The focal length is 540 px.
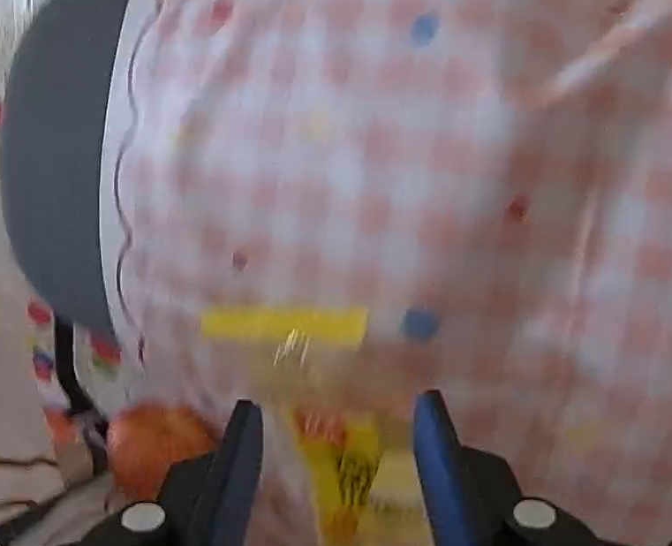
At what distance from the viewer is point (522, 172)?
0.637 feet

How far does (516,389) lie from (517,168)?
9.3 cm

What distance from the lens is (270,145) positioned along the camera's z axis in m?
0.252

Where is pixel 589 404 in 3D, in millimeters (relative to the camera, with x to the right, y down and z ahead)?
(106, 55, 207)

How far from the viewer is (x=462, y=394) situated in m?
0.229

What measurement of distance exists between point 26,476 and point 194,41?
0.236m

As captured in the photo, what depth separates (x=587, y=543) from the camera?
0.066m

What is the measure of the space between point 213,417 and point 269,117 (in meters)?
0.198

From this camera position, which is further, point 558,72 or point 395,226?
point 395,226

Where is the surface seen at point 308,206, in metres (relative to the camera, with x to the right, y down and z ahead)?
(-0.012, -0.030, 0.244)

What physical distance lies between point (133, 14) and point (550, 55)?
0.252m

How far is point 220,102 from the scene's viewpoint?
268 millimetres

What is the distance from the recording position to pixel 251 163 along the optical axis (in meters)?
0.260

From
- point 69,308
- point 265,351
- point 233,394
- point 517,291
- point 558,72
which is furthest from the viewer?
point 69,308

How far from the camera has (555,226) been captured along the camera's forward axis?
0.199m

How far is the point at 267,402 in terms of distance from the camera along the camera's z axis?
29.0cm

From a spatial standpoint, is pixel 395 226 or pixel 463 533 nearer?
pixel 463 533
